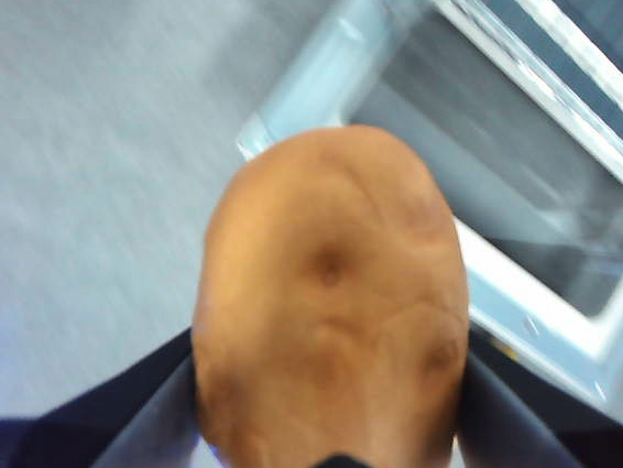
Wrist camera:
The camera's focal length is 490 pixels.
[request] I'd like the distance from the camera to the spot at (32, 235). Report lengths in centimeters.
[reply] 26.8 cm
[request] Now determine: the spot at (614, 406) or the spot at (262, 357), which is farther from the camera?
[reply] the spot at (614, 406)
[request] I'd like to know the distance between the spot at (262, 357) and the spot at (482, 172). Report lengths in centimeters.
[reply] 28.0 cm
